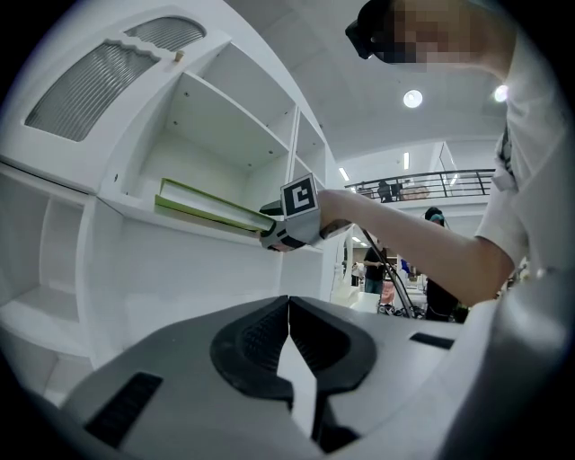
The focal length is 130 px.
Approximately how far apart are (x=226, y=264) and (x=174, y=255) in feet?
0.65

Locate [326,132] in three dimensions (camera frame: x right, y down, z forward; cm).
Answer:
(136.6, -343.2, 408.4)

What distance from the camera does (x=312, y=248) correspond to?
538 mm

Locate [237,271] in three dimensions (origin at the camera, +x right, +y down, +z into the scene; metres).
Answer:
(-0.212, 0.179, 0.540)

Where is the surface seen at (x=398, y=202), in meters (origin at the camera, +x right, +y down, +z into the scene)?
(3.314, -0.812, 3.362)

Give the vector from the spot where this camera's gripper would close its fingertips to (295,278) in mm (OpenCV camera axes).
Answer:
(29, 197, 552)

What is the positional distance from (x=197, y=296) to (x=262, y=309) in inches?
18.86

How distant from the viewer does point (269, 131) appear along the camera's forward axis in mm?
361

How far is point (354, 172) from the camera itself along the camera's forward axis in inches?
185.98

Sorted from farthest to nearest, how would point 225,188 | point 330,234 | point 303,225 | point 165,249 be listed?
point 225,188 → point 165,249 → point 330,234 → point 303,225

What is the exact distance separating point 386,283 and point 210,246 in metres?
5.18

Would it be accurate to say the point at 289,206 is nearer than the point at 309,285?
Yes

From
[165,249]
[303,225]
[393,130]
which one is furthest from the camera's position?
[393,130]

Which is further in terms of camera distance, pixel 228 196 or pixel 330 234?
pixel 228 196

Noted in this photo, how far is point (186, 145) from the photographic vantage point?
367mm

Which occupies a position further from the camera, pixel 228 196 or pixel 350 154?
pixel 350 154

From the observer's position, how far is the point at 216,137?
0.38 meters

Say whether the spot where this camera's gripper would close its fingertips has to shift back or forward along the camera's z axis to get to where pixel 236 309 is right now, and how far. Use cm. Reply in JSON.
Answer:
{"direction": "back", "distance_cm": 2.9}

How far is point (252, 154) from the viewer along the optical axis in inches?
18.20

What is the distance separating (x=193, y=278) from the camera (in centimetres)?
40.0

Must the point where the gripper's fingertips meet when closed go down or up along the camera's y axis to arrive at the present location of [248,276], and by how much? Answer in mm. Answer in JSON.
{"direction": "down", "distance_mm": 158}

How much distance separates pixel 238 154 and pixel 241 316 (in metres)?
0.54

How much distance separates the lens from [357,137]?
3.81m

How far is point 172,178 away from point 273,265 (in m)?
0.59

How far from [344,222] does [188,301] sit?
1.744 ft

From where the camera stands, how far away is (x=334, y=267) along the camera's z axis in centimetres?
141.4

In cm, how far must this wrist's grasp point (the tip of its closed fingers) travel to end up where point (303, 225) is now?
8.7
